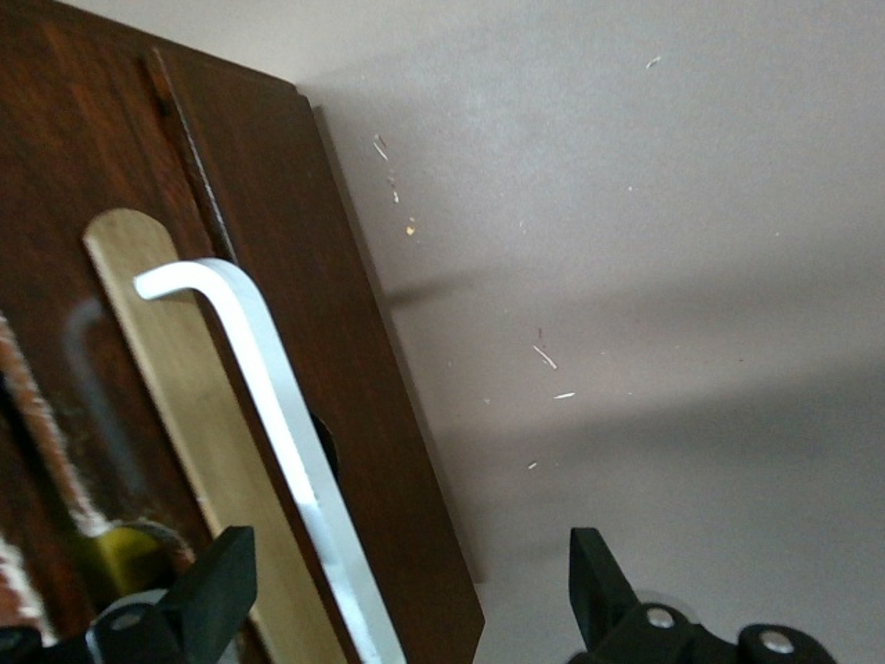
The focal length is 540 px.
Question: In the image from the wrist camera, what shift lines the gripper up on the white handle near [228, 289]? Measure in centimeters. A rough figure will do.
Answer: Left: 5 centimetres, then up: 8 centimetres.

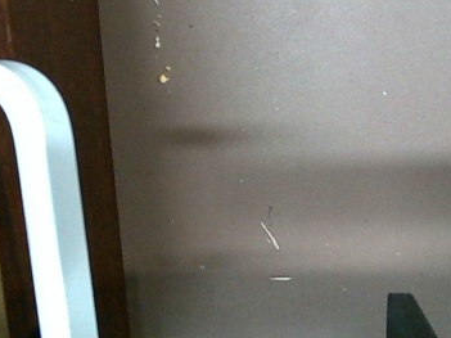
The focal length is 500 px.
Question: In the image from the wrist camera, what shift lines the gripper up on the white handle near [30, 99]? Measure in centimeters. A rough figure will do.
Answer: Left: 4 centimetres, then up: 7 centimetres.

